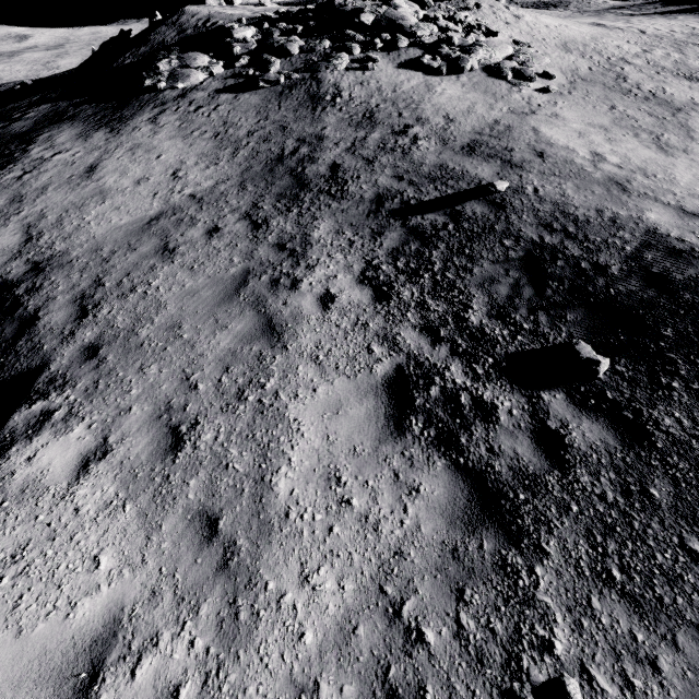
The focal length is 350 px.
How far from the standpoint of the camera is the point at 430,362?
5.34 metres

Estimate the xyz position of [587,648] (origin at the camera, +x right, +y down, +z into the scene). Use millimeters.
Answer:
(1957, 2461, 2879)

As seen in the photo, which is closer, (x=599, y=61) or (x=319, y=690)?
(x=319, y=690)

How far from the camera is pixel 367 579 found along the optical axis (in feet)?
11.1

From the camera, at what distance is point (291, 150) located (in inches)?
443

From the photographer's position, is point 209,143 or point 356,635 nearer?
point 356,635

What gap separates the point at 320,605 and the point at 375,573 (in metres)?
0.58

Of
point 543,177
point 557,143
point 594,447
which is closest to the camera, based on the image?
point 594,447

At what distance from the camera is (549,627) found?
9.84 ft

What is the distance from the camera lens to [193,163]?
36.5 ft

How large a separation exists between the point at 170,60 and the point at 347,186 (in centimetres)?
1352

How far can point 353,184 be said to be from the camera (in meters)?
9.56

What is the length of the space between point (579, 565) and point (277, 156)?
12107 millimetres

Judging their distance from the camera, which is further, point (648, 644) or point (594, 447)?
point (594, 447)

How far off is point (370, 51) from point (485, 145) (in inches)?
367

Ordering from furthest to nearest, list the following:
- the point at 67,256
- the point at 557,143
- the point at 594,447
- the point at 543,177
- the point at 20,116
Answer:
the point at 20,116 → the point at 557,143 → the point at 543,177 → the point at 67,256 → the point at 594,447

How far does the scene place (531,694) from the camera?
270 centimetres

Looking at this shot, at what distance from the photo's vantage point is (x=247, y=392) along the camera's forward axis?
16.5 feet

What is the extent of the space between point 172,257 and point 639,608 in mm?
9239

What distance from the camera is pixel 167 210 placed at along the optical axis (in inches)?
374

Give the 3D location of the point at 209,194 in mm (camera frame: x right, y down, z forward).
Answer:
(-3981, -4384, 9914)

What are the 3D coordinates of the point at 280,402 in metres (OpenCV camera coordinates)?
(-0.96, 0.73, 4.84)

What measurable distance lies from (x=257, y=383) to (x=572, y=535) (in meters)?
4.17
